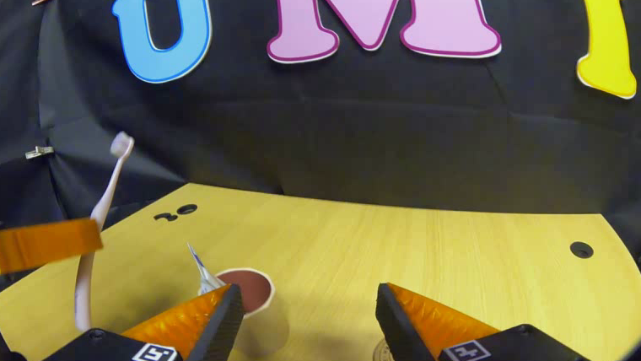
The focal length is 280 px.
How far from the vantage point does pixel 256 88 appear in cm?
45.5

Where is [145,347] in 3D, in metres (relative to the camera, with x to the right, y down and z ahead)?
(-0.061, 0.069, 0.064)

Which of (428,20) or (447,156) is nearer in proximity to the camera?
(428,20)

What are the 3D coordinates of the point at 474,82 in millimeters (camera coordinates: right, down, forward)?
(233, -163, 336)

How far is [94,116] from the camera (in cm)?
59.1

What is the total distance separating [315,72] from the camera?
404 millimetres

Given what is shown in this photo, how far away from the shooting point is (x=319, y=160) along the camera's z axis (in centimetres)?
52.3

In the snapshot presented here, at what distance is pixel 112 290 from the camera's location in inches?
13.77

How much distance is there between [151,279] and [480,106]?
63.9 cm

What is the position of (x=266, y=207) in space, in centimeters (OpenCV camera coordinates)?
(-11.8, 6.8, 58.2)

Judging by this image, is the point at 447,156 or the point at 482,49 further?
the point at 447,156

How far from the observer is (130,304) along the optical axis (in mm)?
328

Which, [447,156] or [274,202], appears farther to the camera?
[274,202]

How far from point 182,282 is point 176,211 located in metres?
0.26

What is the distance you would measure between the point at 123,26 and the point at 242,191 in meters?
0.58

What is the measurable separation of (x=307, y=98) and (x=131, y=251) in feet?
1.64

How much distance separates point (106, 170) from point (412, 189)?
0.84m

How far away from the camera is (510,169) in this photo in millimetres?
396

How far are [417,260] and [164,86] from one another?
637 mm

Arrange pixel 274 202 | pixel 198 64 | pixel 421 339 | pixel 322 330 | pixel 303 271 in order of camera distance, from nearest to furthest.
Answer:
pixel 421 339, pixel 322 330, pixel 303 271, pixel 198 64, pixel 274 202

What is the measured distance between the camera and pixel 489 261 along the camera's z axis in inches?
13.61

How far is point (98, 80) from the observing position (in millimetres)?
549

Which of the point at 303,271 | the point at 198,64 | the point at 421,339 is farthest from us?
the point at 198,64
